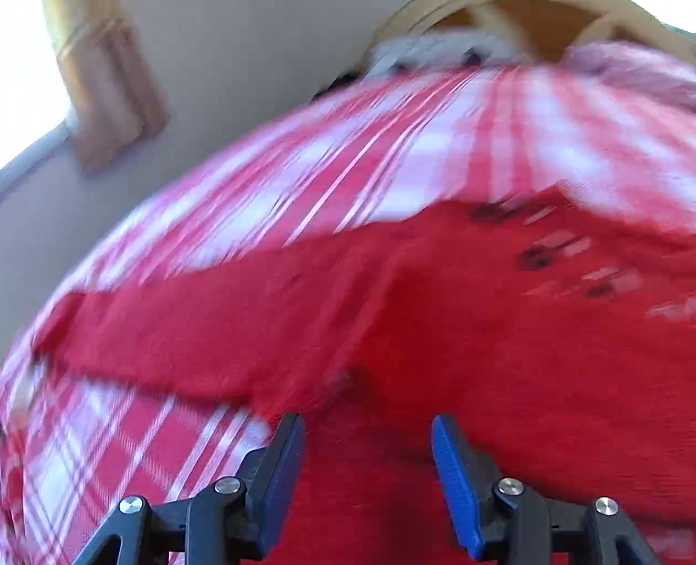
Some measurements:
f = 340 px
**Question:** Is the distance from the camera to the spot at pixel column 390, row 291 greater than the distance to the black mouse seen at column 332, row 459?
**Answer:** I don't see any black mouse in this image.

**Question:** Point to the red knitted sweater.
**Answer:** column 554, row 351

**Question:** At what distance from the camera does the spot at pixel column 584, row 216 appear?
**Answer:** I'd estimate 20.5 cm.

**Question:** From the spot at pixel column 471, row 139, how far is the spot at pixel column 288, row 338?
**Answer:** About 33.0 cm, straight-line.

